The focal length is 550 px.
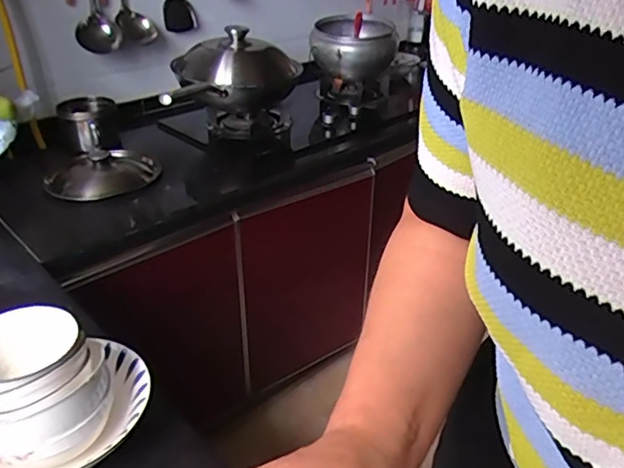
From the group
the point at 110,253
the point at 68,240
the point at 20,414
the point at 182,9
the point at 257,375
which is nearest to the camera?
the point at 20,414

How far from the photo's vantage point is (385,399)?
0.938 ft

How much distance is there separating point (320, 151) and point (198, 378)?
0.658 metres

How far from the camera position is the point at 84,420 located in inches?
21.12

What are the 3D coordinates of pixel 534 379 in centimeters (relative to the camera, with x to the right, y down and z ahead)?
(9.1, 5.9, 22.6)

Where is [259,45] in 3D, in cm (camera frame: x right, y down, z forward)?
(-13.7, -49.0, 143.7)

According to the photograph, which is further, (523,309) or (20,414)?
(20,414)

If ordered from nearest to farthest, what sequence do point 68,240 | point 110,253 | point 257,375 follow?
1. point 110,253
2. point 68,240
3. point 257,375

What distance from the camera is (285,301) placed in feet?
4.919

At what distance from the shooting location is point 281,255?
1414mm

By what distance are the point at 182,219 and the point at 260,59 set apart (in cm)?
51.6

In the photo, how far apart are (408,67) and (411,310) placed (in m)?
1.845

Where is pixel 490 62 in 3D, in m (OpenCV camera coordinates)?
(0.075, -0.072, 0.233)

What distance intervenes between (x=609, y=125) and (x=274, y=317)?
1.351 m

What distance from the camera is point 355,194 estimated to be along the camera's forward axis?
1.472m

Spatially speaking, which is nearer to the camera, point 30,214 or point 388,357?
point 388,357

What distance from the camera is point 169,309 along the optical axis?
1243 millimetres

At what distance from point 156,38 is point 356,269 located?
0.888 meters

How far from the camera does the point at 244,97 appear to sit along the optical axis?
1349mm

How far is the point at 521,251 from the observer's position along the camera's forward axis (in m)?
0.211

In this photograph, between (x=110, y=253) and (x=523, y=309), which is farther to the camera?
(x=110, y=253)

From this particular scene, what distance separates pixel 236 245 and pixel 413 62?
44.72 inches

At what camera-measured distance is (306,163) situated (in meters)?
1.383
